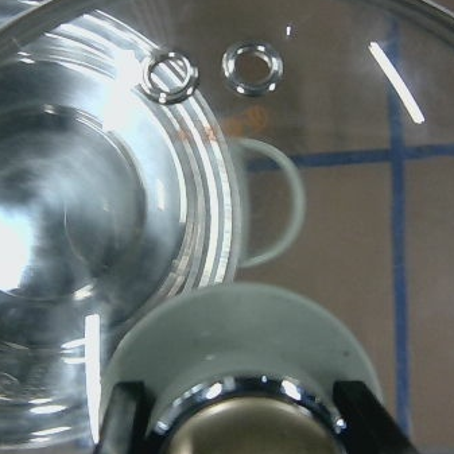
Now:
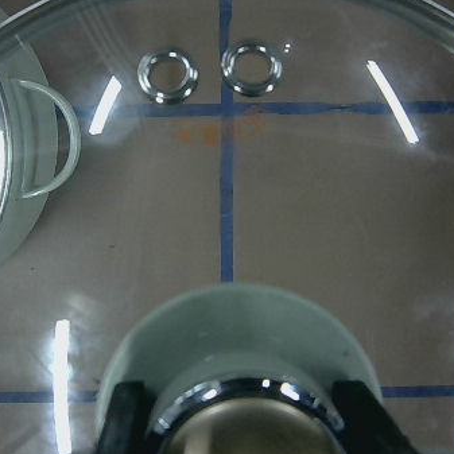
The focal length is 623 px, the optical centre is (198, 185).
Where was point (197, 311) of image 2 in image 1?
moved
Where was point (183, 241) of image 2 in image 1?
[357, 299]
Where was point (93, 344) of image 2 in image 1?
hidden
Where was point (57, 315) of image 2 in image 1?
hidden
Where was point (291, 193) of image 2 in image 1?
out of view
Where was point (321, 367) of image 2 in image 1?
moved
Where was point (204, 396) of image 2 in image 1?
moved
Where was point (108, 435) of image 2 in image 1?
on the gripper
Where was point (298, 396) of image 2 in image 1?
moved
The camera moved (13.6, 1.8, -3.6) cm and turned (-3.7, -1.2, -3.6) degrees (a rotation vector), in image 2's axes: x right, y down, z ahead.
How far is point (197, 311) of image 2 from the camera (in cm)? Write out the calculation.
Match in image 1: it moved, so can't triangulate
Depth by eye: about 15.6 cm
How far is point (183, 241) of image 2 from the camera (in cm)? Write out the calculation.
Match in image 1: (357, 299)
Lens distortion: small
Without the rotation = (357, 299) rotated by (3.7, 1.2, 3.6) degrees = (363, 268)
Parallax in x = 363 - 183 = 180 px
Pixels from centre = 363 - 198 = 165 px
Depth = (focal length * move right - pixels from centre * move ahead) / parallax = (623 * 13.6 - 165 * (-3.6)) / 180 = (8472.8 - (-594)) / 180 = 9066.8 / 180 = 50.4 cm
